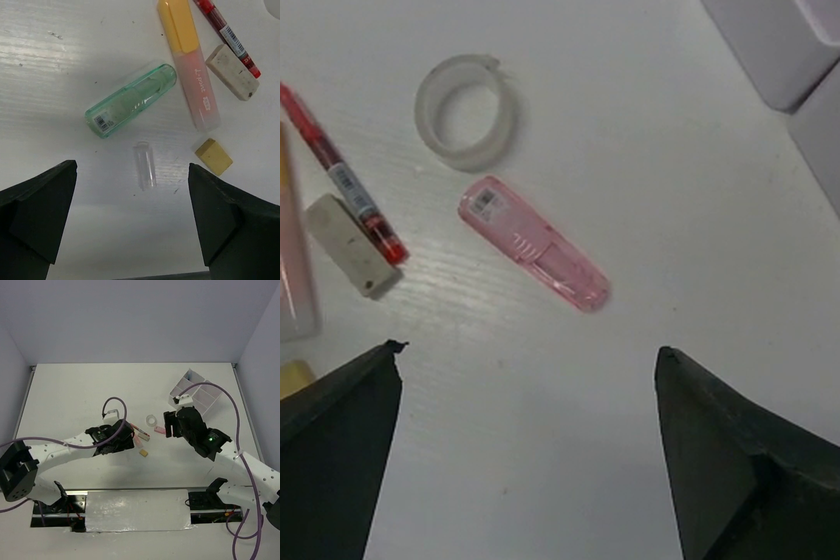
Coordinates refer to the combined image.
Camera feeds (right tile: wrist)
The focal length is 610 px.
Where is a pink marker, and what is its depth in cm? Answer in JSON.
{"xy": [535, 243], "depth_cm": 29.8}
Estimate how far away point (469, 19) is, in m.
0.323
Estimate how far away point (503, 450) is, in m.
0.299
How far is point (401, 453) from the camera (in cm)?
30.0
